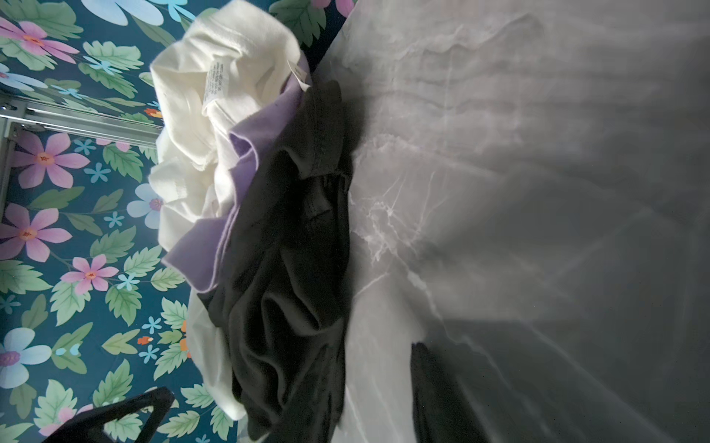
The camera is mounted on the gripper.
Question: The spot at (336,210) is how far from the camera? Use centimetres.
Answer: 15.7 cm

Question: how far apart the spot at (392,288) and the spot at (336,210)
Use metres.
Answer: 0.063 m

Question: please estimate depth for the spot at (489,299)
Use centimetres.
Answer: 7.7 cm

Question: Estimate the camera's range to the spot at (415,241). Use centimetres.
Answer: 10.5 cm

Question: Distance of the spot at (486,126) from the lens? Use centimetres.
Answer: 8.2 cm

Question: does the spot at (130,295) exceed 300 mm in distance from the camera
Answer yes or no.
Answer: yes

